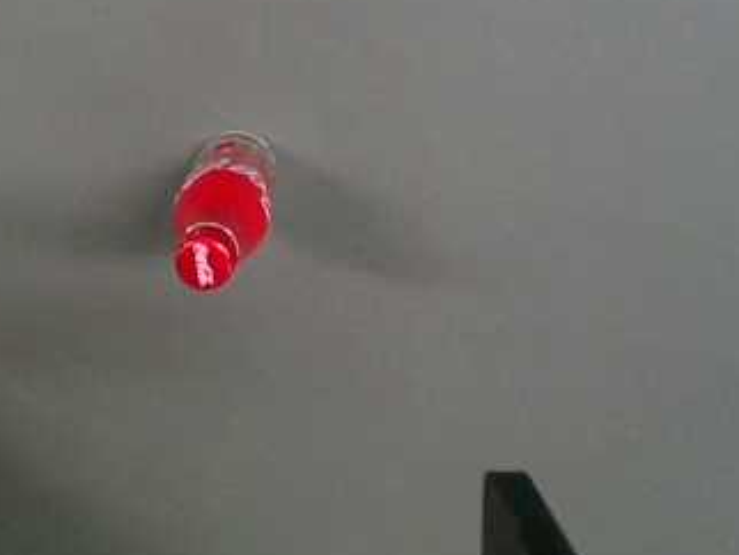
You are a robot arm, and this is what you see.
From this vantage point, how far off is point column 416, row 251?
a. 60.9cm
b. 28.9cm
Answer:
a. 60.9cm
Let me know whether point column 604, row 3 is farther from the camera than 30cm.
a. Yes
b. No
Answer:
a. Yes
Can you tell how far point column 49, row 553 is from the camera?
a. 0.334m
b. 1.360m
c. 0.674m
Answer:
c. 0.674m
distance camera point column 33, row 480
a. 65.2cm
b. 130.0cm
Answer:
a. 65.2cm
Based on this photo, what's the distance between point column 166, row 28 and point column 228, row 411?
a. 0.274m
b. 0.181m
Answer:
a. 0.274m
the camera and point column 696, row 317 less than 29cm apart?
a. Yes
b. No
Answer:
b. No
